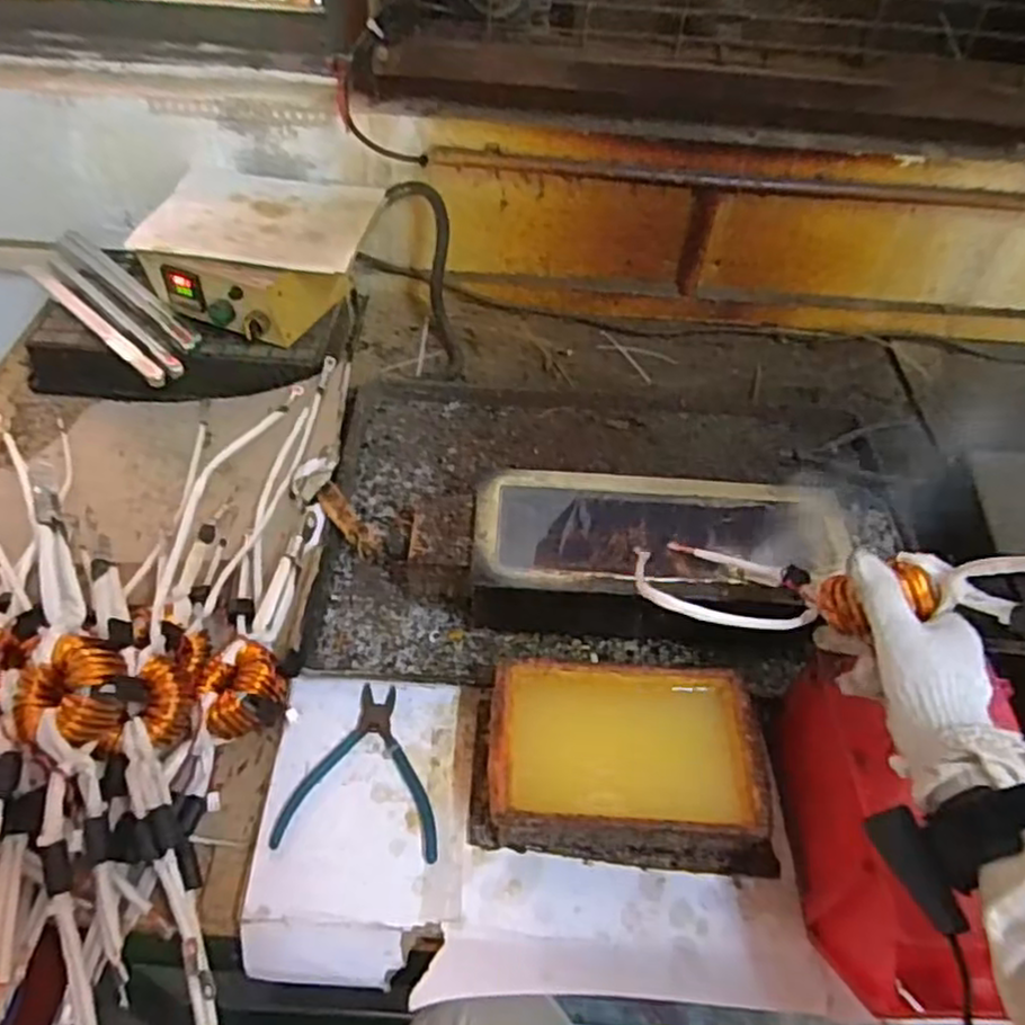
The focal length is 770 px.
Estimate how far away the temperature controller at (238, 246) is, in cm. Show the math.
Opposite edges: (125, 245), (360, 245)
Real size: about 28.6 cm
Apparent size = 360 - 125 = 235 px
Distance = focal length * real size / apparent size = 770 * 28.6 / 235 = 93.7 cm
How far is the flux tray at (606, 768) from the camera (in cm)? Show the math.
Opposite edges: (473, 756), (771, 774)
Real size: about 23.1 cm
Apparent size = sqrt((771 - 473)^2 + (774 - 756)^2) = 299 px
Distance = focal length * real size / apparent size = 770 * 23.1 / 299 = 59.5 cm
